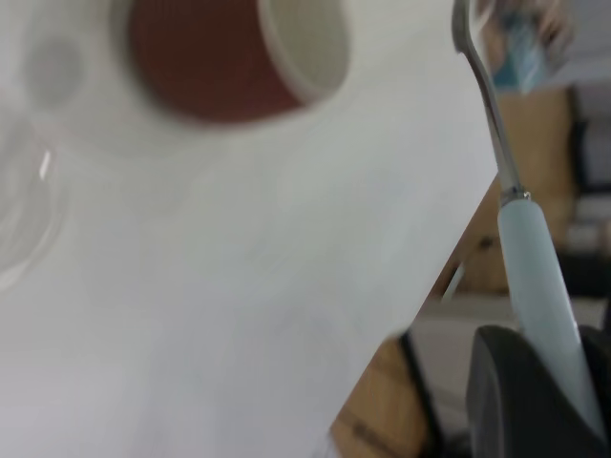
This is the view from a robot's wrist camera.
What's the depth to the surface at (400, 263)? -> 0.558m
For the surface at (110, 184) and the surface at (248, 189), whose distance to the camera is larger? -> the surface at (248, 189)
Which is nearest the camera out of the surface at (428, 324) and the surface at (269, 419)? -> the surface at (269, 419)
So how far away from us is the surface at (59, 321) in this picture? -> 0.265m
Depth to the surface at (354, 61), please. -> 0.493m
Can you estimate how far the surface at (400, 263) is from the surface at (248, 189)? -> 0.230m
